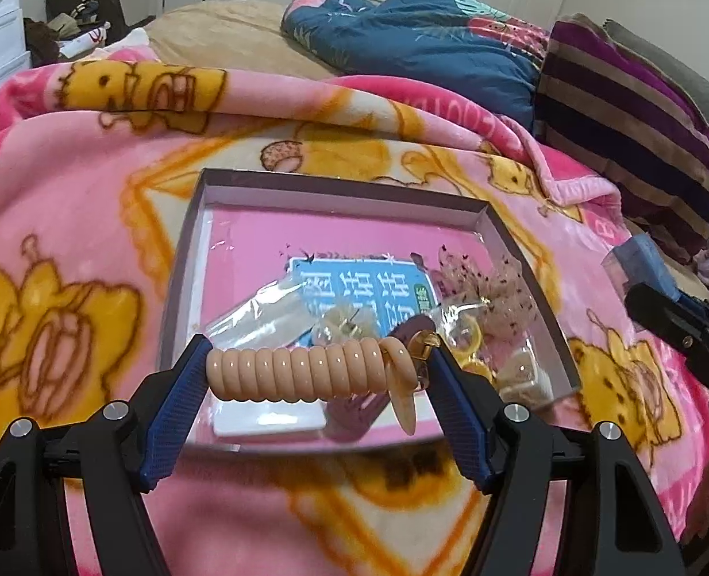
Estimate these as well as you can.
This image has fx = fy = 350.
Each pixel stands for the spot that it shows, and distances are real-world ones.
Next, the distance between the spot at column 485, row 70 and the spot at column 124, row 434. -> ~65.9 cm
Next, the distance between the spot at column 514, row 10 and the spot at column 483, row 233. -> ~276.7 cm
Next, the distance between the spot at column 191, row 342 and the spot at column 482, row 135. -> ~54.8 cm
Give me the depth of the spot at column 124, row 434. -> ~6.5 cm
